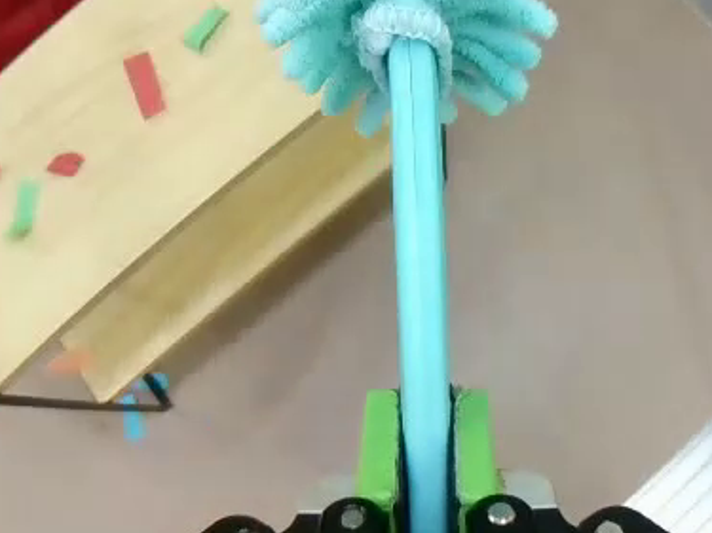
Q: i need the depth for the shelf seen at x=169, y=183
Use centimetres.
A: About 42.8 centimetres
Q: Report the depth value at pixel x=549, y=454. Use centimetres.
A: About 68.7 centimetres
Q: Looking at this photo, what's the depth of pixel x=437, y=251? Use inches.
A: About 5.0 inches
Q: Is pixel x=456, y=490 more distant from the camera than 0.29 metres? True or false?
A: False
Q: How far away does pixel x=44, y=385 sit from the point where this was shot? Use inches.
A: About 30.5 inches
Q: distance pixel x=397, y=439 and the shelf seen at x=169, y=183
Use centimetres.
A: About 33.6 centimetres
